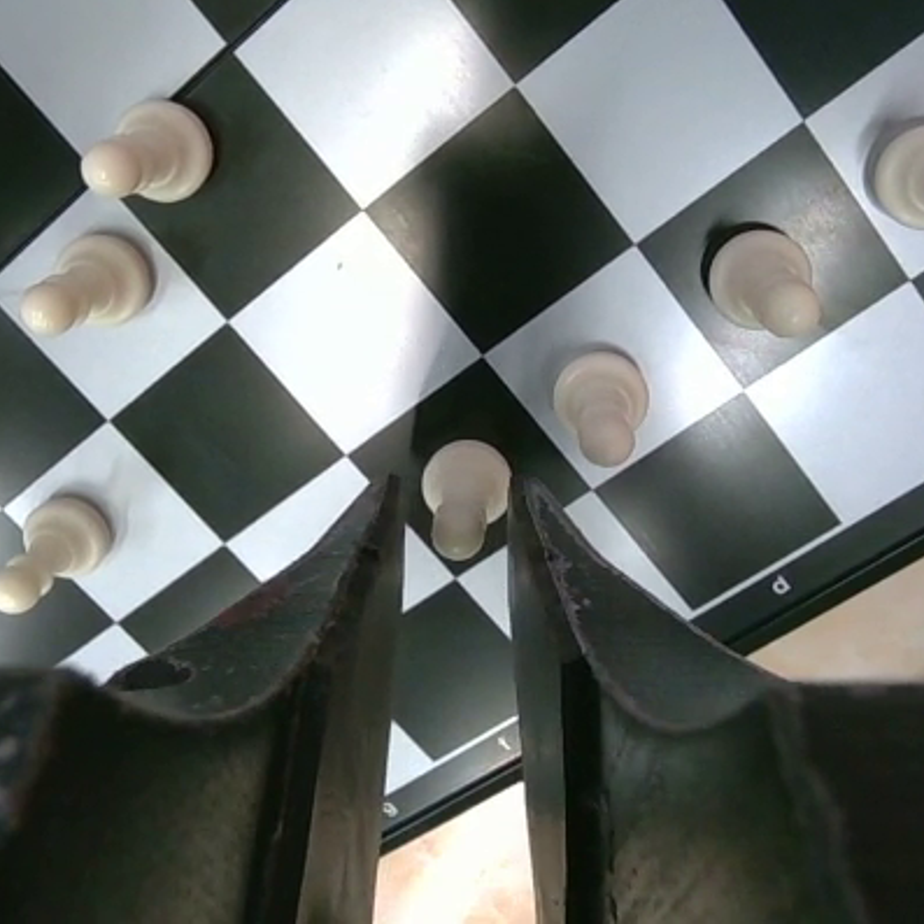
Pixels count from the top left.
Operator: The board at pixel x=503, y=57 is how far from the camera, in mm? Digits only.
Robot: 139
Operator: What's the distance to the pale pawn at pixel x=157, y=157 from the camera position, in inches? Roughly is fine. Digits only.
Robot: 5
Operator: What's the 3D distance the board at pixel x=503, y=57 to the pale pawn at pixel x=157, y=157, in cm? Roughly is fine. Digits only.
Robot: 5
